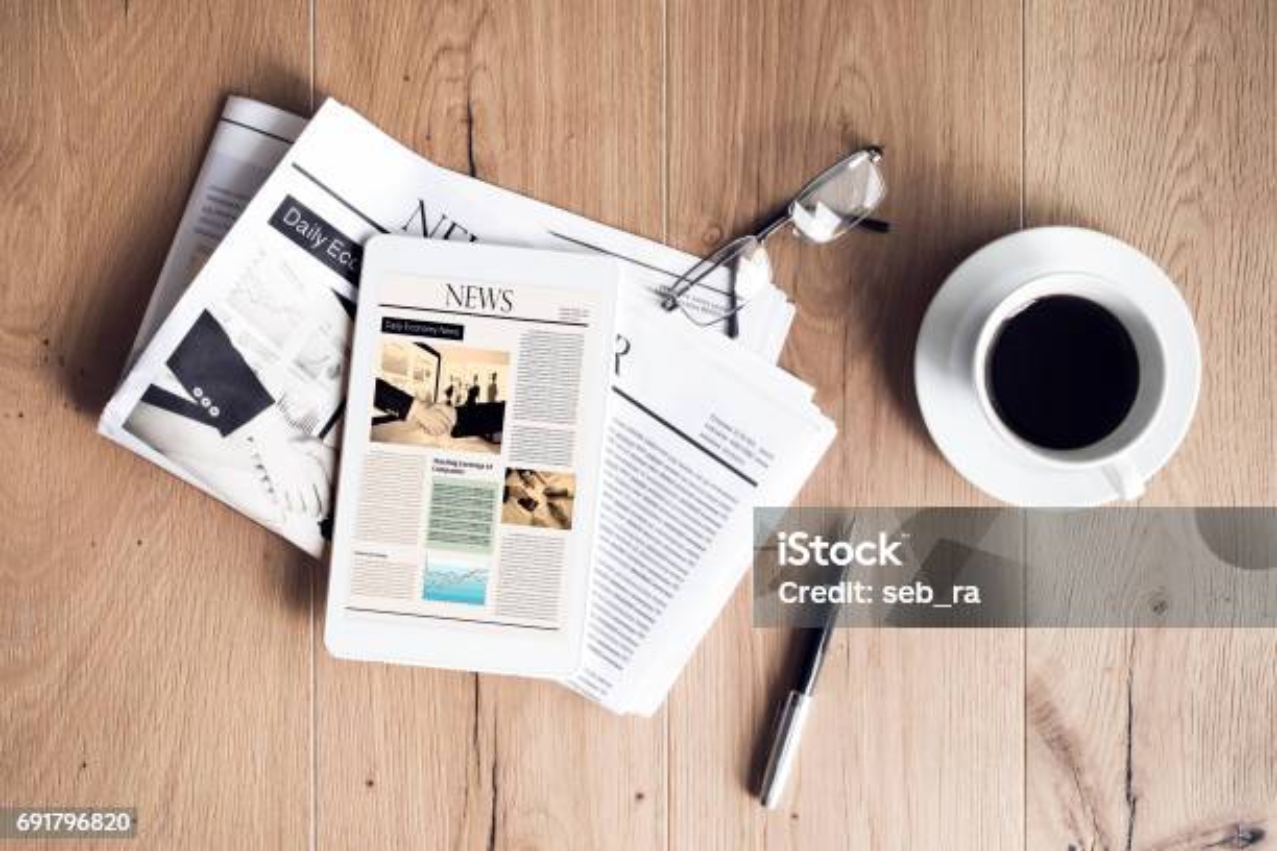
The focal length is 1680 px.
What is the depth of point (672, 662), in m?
0.846
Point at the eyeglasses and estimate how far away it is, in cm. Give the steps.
Pixel: (804, 220)
Edges: (666, 309), (881, 169)
Size in the image = √((881 − 666)² + (309 − 169)²) = 257 px
True size ≈ 12.7 cm
Depth = focal length × true size / size in the image = 1680 × 12.7 / 257 = 83.0 cm
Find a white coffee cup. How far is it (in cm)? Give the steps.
Pixel: (1146, 388)
Edges: (1033, 278), (1142, 493)
Size in the image = √((1142 − 1033)² + (493 − 278)²) = 241 px
True size ≈ 11.2 cm
Depth = focal length × true size / size in the image = 1680 × 11.2 / 241 = 78.1 cm
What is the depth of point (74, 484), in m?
0.863
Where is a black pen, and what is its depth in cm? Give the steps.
Pixel: (796, 712)
Edges: (764, 806), (833, 605)
Size in the image = √((833 − 764)² + (806 − 605)²) = 213 px
True size ≈ 10.7 cm
Depth = focal length × true size / size in the image = 1680 × 10.7 / 213 = 84.4 cm
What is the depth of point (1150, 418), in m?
0.775
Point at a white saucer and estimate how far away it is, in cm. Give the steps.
Pixel: (958, 349)
Edges: (935, 443), (1165, 276)
Size in the image = √((1165 − 935)² + (443 − 276)²) = 284 px
True size ≈ 13.7 cm
Depth = focal length × true size / size in the image = 1680 × 13.7 / 284 = 81.0 cm
